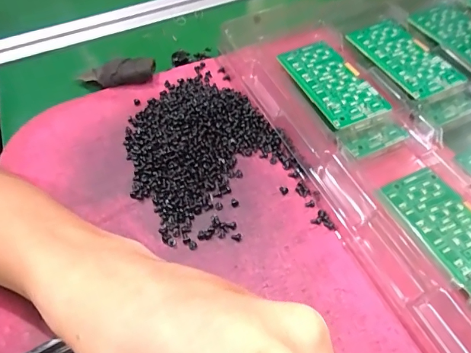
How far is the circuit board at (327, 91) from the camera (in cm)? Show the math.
Edges: (277, 55), (391, 109)
Actual size ≈ 9.9 cm
Size in the image = √((391 - 277)² + (109 - 55)²) = 126 px
Focal length ≈ 410 px
Depth = focal length × actual size / size in the image = 410 × 9.9 / 126 = 32.2 cm
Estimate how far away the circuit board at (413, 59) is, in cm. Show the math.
Edges: (345, 36), (466, 81)
Actual size ≈ 10.6 cm
Size in the image = √((466 - 345)² + (81 - 36)²) = 129 px
Depth = focal length × actual size / size in the image = 410 × 10.6 / 129 = 33.7 cm
